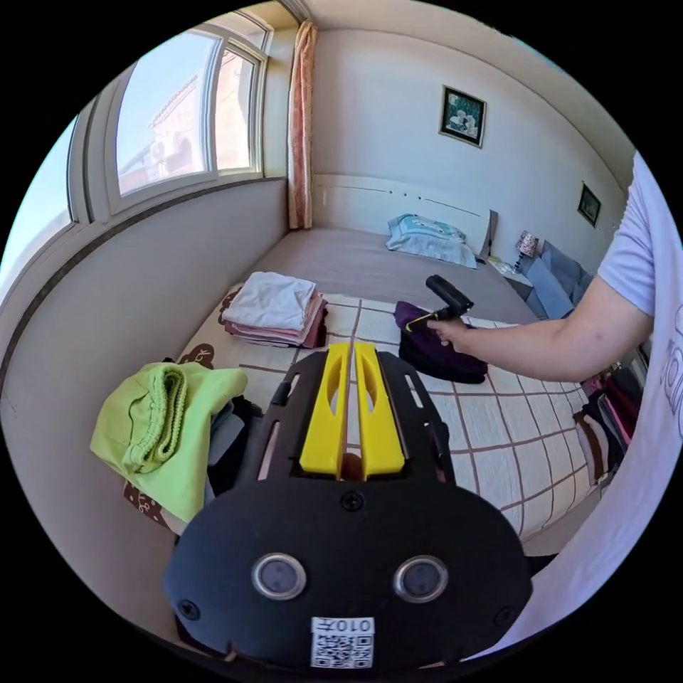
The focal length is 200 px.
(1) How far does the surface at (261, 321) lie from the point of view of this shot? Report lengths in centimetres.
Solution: I'd estimate 71.6 cm.
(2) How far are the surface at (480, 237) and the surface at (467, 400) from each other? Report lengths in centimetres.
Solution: My estimate is 220.2 cm.
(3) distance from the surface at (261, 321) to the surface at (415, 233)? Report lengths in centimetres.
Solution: They're about 165.5 cm apart.
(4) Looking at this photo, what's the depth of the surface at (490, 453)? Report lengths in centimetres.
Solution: It's about 56.8 cm away.
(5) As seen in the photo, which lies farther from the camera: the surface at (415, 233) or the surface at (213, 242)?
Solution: That would be the surface at (415, 233).
